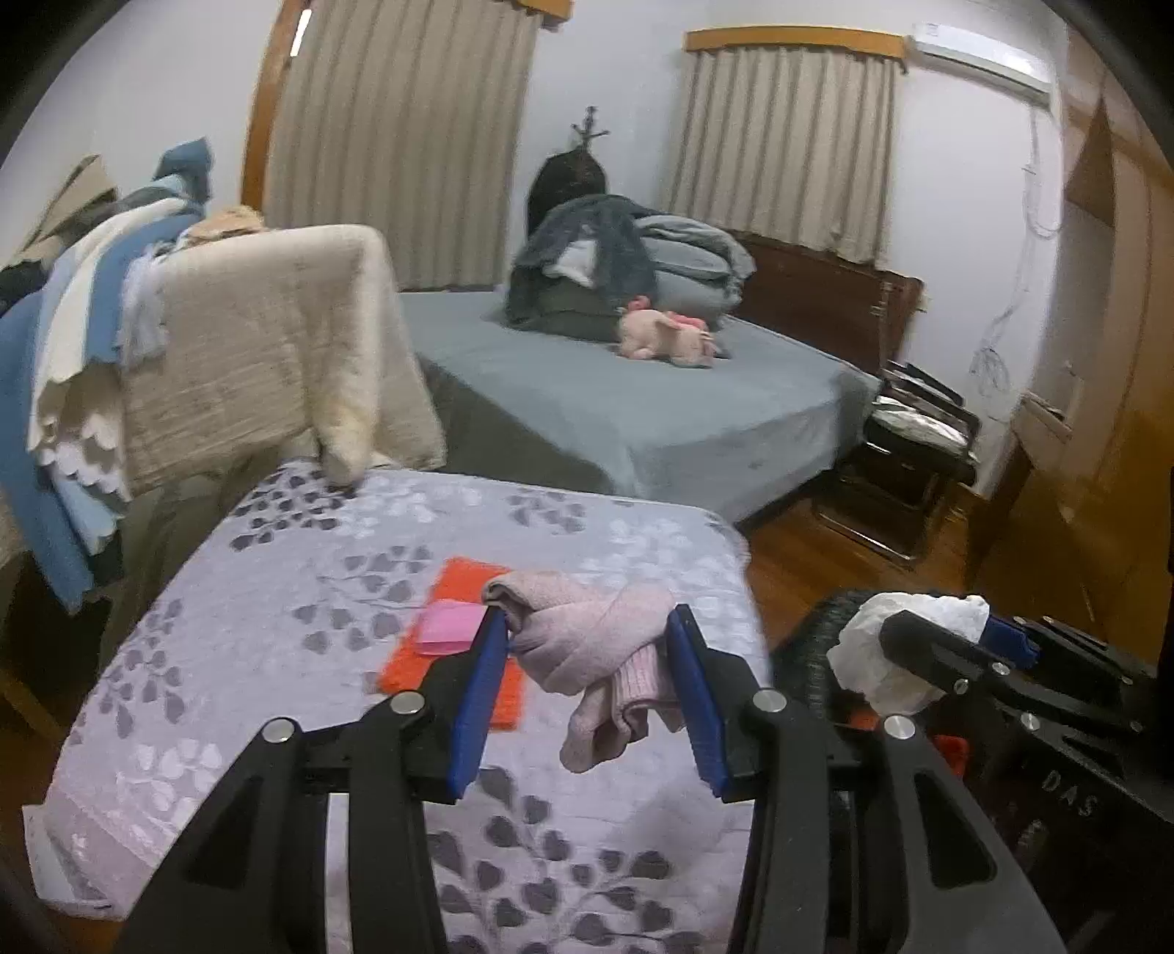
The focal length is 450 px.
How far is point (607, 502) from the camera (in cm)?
52.2
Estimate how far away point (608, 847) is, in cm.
21.1
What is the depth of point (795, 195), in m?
1.886
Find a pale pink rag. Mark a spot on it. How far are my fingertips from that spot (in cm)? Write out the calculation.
Where the fingertips would meet: pixel (584, 618), depth: about 13.1 cm
Pale pink rag: pixel (577, 641), depth: about 11.1 cm
Forward = object depth - fingertip depth = 11.1 - 13.1 = -2.0 cm
Right of the fingertips: about -0.2 cm
Down from the fingertips: about 0.1 cm
Distance = sqrt(forward^2 + right^2 + down^2) = sqrt((-2.0)^2 + (-0.2)^2 + 0.1^2) = 2.0 cm
